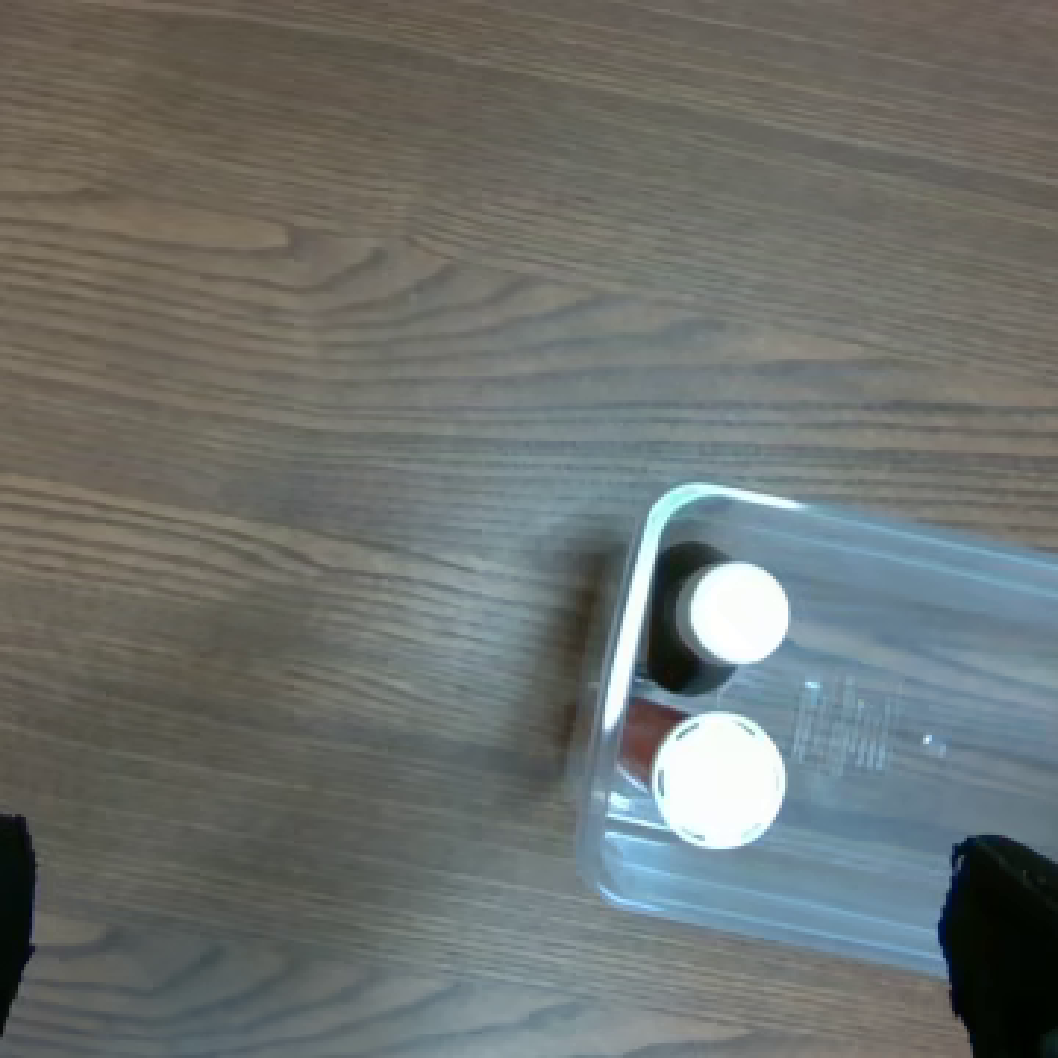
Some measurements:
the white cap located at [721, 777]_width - 3.3 centimeters.
